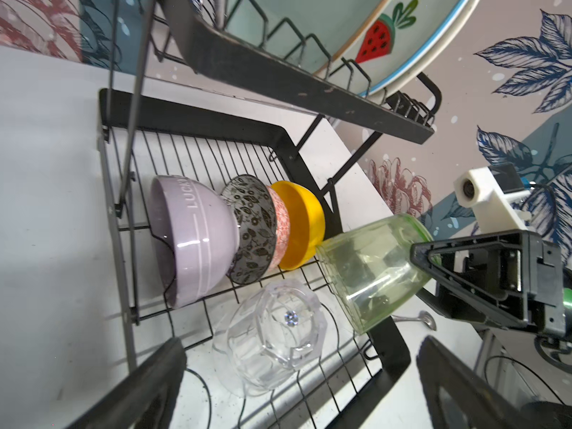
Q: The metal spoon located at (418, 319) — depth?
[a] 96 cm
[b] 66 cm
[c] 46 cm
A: c
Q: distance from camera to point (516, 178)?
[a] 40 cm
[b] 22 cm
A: b
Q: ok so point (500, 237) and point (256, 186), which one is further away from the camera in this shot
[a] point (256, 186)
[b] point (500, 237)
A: a
